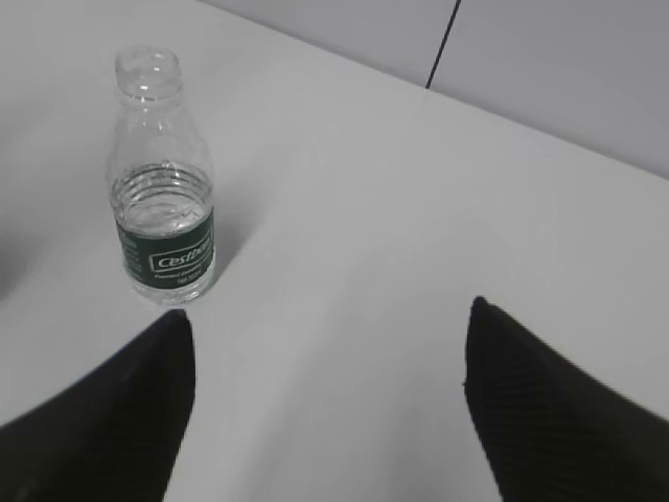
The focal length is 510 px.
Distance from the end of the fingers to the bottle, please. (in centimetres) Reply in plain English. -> Something like 18.0 cm.
